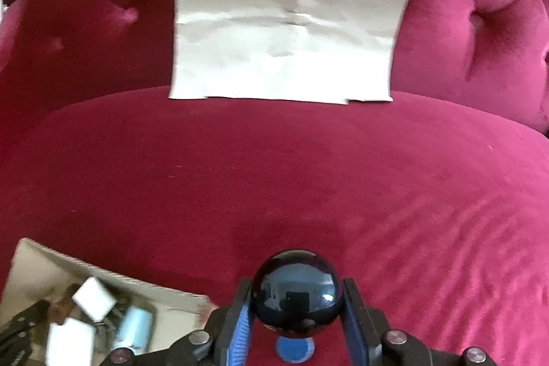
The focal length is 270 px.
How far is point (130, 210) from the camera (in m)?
0.248
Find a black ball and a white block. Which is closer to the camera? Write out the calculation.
Black ball: pixel (297, 290), depth ≈ 9.6 cm
White block: pixel (93, 296), depth ≈ 16.7 cm
Depths: 9.6 < 16.7
Closer: black ball
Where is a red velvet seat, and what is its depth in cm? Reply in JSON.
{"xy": [454, 214], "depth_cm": 25.3}
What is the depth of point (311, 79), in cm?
33.2
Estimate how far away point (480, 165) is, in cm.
28.9
